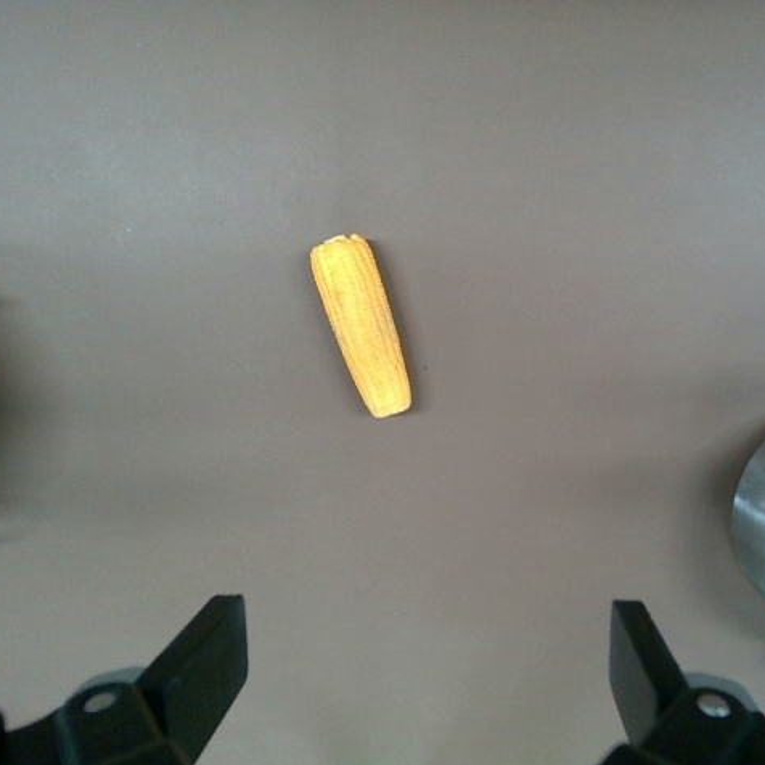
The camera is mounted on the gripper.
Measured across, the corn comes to 5 cm.
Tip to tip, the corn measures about 15 cm.
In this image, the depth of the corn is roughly 50 cm.
